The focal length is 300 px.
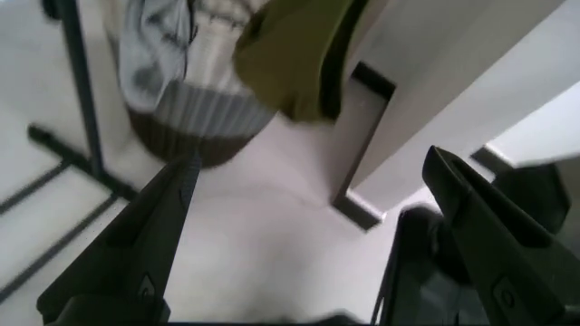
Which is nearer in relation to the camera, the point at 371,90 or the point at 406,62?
the point at 406,62

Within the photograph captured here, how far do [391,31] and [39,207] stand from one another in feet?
4.339

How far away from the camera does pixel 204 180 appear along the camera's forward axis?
0.839m

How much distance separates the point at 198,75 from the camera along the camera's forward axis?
57.0 cm

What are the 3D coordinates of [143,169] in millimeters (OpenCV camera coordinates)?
(-393, 15, 788)

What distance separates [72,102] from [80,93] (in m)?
0.408

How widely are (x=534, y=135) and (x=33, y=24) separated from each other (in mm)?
1940

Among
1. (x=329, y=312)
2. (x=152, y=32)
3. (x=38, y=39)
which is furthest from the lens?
(x=38, y=39)

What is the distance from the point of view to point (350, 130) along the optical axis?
3.988 feet

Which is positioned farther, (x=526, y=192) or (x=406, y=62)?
(x=406, y=62)

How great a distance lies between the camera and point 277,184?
3.058 feet

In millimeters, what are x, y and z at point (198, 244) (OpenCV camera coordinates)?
(-230, 202, 735)

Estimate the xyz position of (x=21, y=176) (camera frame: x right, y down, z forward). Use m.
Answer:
(-0.615, 0.027, 0.665)

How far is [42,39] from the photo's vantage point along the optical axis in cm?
88.9

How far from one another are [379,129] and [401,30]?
467 mm

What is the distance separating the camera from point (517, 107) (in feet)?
1.781

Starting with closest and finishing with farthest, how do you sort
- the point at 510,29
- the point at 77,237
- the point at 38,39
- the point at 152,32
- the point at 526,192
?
1. the point at 526,192
2. the point at 152,32
3. the point at 510,29
4. the point at 77,237
5. the point at 38,39

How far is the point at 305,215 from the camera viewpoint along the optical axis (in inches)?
35.69

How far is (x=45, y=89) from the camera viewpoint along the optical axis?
0.805 m

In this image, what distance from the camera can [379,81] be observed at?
4.683ft

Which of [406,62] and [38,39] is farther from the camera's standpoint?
[406,62]

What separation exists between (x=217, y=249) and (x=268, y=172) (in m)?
0.298

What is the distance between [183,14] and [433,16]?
1057 mm
